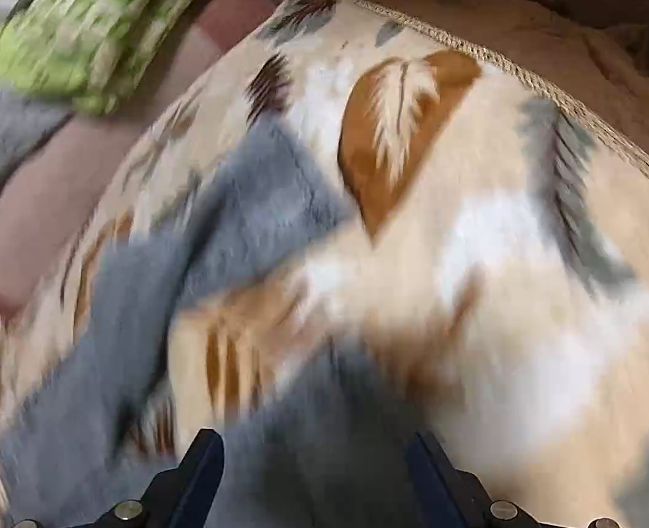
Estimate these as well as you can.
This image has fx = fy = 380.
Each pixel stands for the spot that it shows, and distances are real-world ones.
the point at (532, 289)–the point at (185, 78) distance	552 millimeters.
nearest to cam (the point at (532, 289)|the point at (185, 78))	The point at (532, 289).
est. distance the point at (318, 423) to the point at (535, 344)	115 millimeters.
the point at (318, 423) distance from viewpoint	182 millimeters.
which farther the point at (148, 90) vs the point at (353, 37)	The point at (148, 90).
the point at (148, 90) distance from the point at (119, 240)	258 millimeters.
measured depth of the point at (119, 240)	407 millimeters.
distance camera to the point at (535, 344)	146 millimeters.
